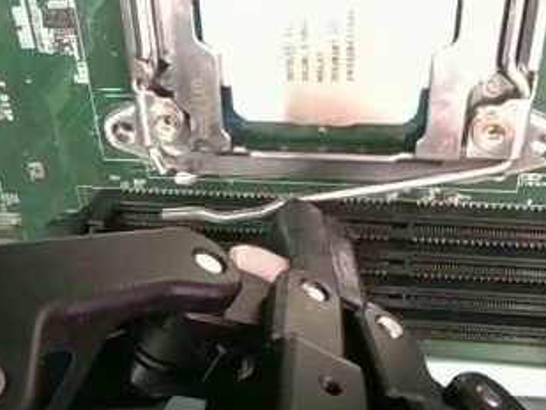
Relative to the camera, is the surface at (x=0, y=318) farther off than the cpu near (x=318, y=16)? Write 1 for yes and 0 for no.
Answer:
0
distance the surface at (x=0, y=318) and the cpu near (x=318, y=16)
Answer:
Around 8.9 cm.
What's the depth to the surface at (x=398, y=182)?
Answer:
It's 16.2 cm away.
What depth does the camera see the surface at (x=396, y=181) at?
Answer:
Roughly 16.2 cm.
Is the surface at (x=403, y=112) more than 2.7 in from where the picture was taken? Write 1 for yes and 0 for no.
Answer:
1
